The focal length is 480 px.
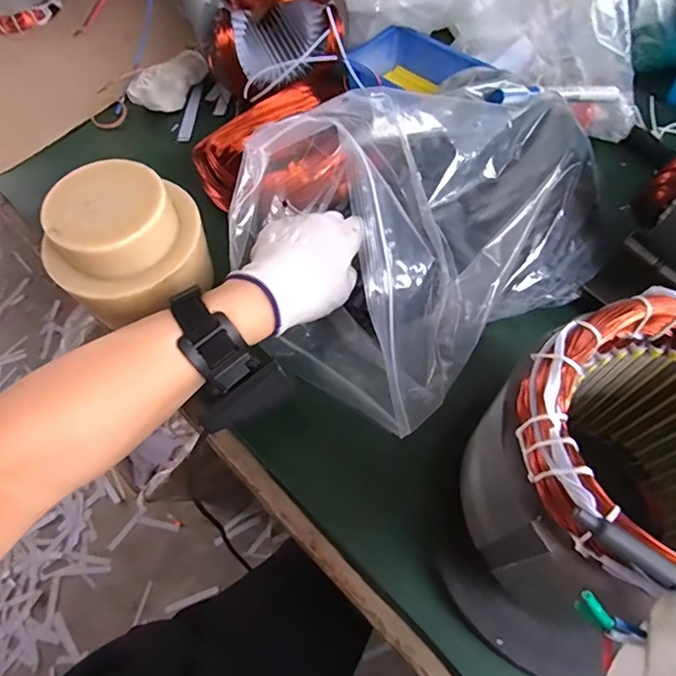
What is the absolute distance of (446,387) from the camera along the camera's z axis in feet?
1.110

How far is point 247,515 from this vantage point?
1098 millimetres

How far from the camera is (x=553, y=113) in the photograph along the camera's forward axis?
1.291 feet

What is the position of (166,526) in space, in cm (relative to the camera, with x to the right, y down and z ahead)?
(-38.2, 42.1, 107.8)

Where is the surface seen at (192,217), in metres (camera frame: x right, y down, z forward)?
(-0.111, -0.092, 0.369)

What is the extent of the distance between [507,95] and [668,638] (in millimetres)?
400

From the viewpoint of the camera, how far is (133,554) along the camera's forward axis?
1065mm

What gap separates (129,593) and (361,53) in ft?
3.582

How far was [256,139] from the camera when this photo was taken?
0.374 m

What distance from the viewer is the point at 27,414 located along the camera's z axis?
27.4 centimetres

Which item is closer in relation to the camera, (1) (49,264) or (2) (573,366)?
(2) (573,366)

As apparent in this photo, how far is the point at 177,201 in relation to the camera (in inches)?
14.49

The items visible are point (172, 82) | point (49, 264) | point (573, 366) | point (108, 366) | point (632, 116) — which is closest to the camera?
point (573, 366)

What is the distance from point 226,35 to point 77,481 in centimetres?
42.7

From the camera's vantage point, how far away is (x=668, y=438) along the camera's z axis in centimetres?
29.4

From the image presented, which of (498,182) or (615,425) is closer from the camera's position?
(615,425)

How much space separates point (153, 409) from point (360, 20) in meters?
0.493

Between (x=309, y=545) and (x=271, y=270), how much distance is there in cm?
19.9

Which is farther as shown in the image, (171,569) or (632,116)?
(171,569)

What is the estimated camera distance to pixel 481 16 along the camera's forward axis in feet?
1.710

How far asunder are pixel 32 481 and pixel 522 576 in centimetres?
29.9

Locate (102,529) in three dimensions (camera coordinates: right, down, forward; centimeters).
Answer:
(-53.6, 43.4, 109.7)

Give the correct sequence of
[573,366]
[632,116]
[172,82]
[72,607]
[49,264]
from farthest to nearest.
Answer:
[72,607]
[172,82]
[632,116]
[49,264]
[573,366]
